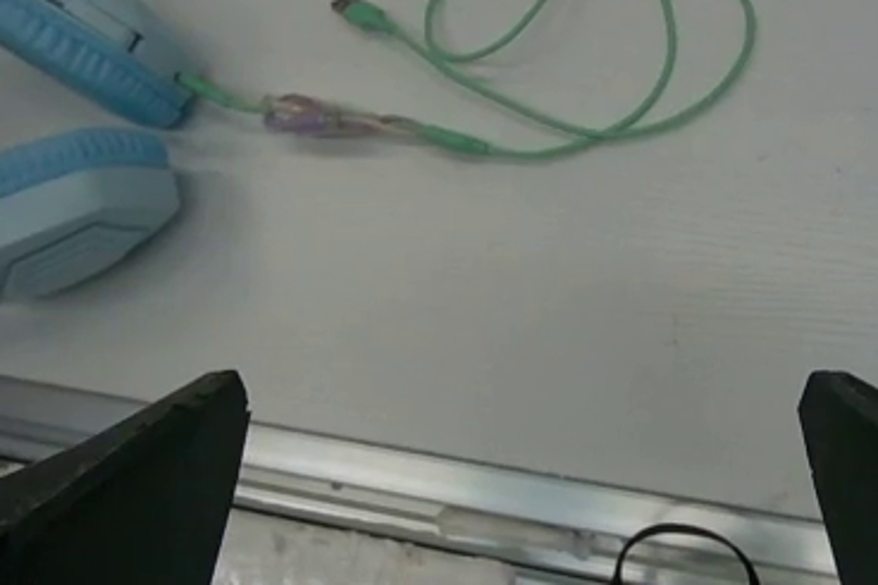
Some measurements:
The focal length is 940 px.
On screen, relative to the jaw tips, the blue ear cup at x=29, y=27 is higher.
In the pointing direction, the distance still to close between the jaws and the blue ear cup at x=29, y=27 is 26.7cm.
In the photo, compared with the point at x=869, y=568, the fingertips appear higher.
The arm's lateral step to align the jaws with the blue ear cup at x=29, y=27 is 22.0cm left.
